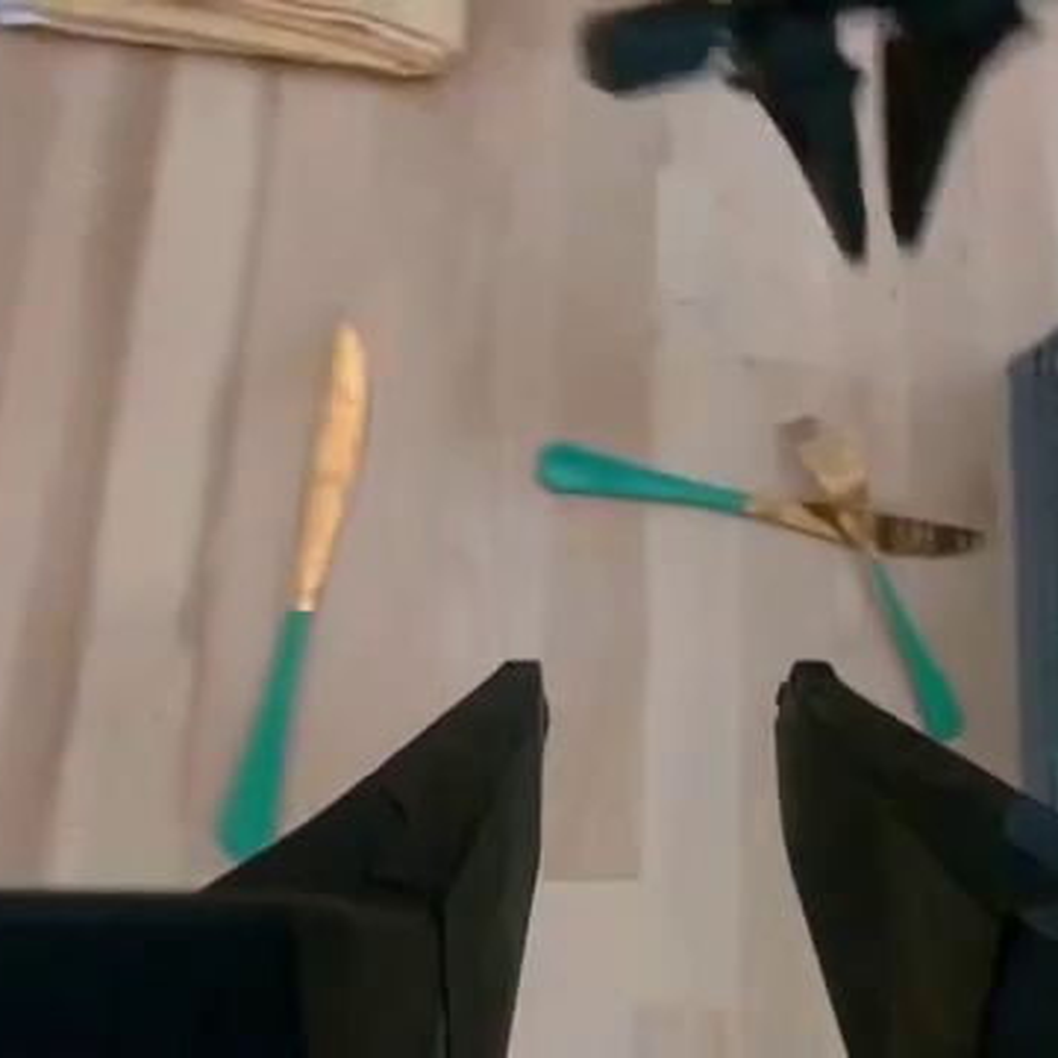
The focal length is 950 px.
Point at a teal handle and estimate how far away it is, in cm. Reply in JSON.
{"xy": [577, 471], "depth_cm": 43.2}
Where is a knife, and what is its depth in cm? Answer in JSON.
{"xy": [257, 794], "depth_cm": 37.0}
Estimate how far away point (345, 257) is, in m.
0.434
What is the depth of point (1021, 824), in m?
0.067
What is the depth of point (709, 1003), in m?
0.394
